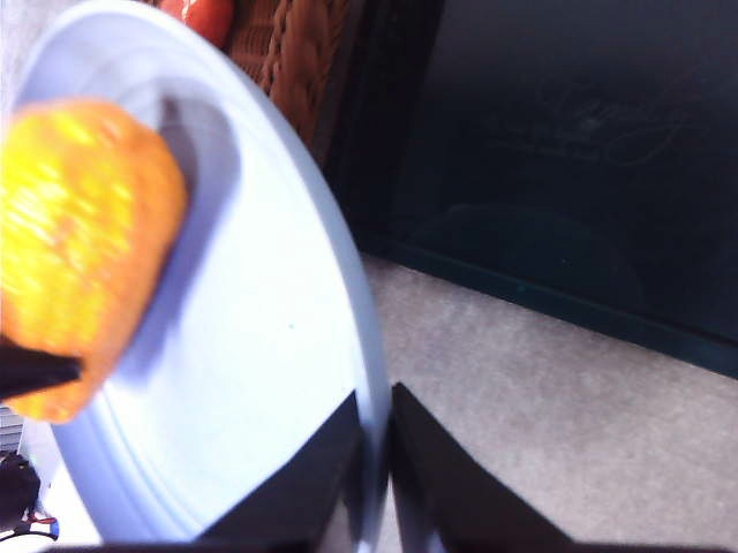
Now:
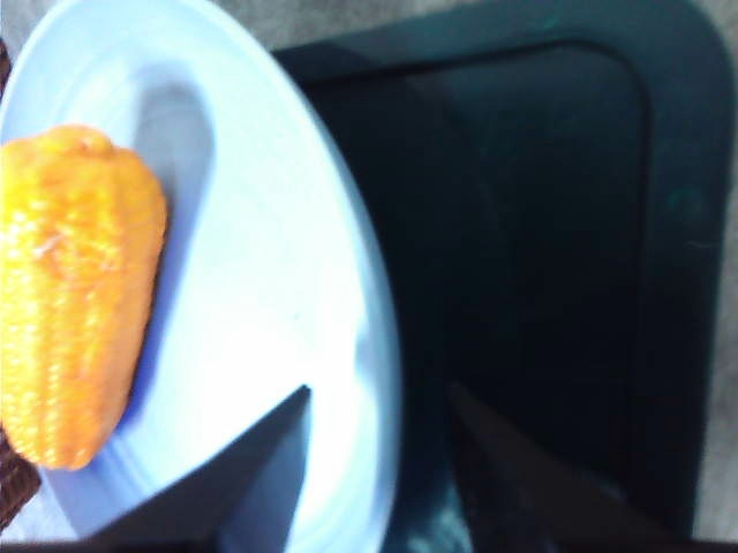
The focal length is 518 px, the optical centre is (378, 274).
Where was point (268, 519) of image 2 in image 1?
on the gripper
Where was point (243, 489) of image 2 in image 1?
on the gripper
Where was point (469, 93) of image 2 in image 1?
out of view
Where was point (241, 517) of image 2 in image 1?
on the gripper
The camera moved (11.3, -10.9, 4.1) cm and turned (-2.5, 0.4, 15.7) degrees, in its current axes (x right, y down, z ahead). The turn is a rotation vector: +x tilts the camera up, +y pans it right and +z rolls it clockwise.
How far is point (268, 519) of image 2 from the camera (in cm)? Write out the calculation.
Same point in image 1: it moves with the camera, so can't triangulate
Depth ≈ 8.8 cm
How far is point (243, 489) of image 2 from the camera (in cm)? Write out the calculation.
Same point in image 1: it moves with the camera, so can't triangulate
Depth ≈ 7.7 cm
